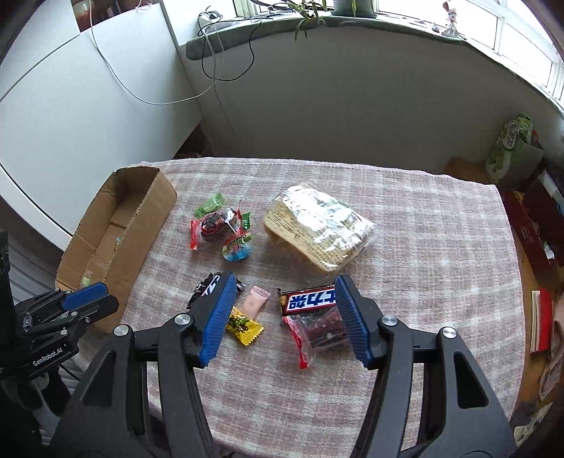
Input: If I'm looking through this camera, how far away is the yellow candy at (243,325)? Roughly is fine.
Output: Approximately 207 mm.
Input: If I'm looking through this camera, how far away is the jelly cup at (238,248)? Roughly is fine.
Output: Approximately 246 mm.
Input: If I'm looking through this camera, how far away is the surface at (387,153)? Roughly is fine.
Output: Approximately 687 mm.
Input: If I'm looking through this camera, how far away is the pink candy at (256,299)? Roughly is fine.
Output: Approximately 228 mm.
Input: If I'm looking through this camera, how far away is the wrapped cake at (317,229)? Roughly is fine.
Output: Approximately 220 mm.
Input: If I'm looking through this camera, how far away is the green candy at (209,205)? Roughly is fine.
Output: Approximately 308 mm.
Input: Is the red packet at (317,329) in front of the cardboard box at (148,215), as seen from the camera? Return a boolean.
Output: true
